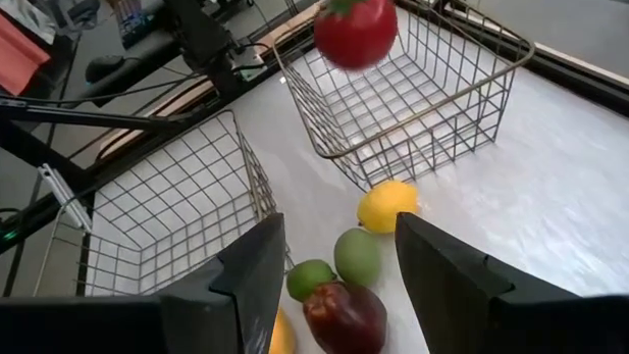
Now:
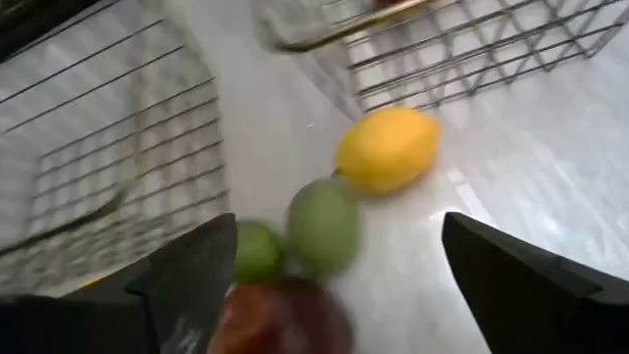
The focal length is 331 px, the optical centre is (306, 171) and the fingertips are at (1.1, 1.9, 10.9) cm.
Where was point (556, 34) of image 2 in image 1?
[472, 129]
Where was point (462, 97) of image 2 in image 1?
[429, 172]
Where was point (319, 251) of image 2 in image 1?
[357, 269]
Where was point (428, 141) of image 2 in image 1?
[411, 197]
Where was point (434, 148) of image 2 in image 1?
[416, 202]
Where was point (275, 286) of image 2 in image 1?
[336, 284]
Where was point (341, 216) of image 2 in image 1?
[366, 248]
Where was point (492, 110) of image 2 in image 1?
[447, 177]
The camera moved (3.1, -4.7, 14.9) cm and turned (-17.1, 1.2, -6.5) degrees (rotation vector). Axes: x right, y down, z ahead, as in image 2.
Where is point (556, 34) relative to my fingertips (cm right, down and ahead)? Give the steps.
In image 1: (472, 129)
Lens distortion: small
With the camera's turn undone = (472, 129) rotated by (17.1, -1.2, 6.5) degrees = (486, 44)
Parallax in x = 486 - 556 = -70 px
Pixels from centre = 486 - 306 = 180 px
Depth = (focal length * move right - pixels from centre * move ahead) / parallax = (331 * 3.1 - 180 * 14.9) / (-70) = (1026.1 - 2682) / (-70) = -1655.9 / (-70) = 23.7 cm
Right of the camera ≈ 18.2 cm
Down from the camera ≈ -9.9 cm
Offset = (right, down, depth) - fingertips = (18.2, -9.9, 23.7) - (1.1, 1.9, 10.9) = (17.1, -11.8, 12.8) cm
Between the fingers? no
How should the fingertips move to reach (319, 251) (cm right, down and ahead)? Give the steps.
In image 1: (357, 269)
Lens distortion: small
With the camera's turn undone = (357, 269) rotated by (17.1, -1.2, 6.5) degrees = (342, 172)
Parallax in y = 172 - 251 = -79 px
Pixels from centre = 172 - 171 = 1 px
Depth = (focal length * move down - pixels from centre * move ahead) / parallax = (331 * (-4.7) - 1 * 14.9) / (-79) = (-1555.7 - 14.9) / (-79) = -1570.6 / (-79) = 19.9 cm
Right of the camera = (x - centre x) * depth / focal length = (319 - 306) * 19.9 / 331 = 0.8 cm
Down from the camera = (y - centre y) * depth / focal length = (251 - 171) * 19.9 / 331 = 4.8 cm
Offset = (right, down, depth) - fingertips = (0.8, 4.8, 19.9) - (1.1, 1.9, 10.9) = (-0.3, 2.9, 9.0) cm
Between the fingers? no
